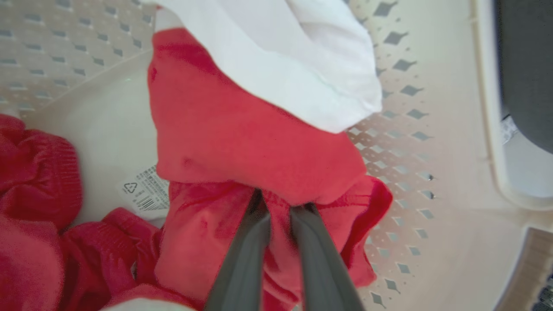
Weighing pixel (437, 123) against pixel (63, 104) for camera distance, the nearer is pixel (437, 123).
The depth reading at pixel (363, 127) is 12.9 cm.
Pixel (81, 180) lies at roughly 15.8 cm from the camera.
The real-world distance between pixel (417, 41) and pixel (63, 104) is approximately 21.2 cm.
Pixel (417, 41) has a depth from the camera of 7.9 cm.
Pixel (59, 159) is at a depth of 14.1 cm.
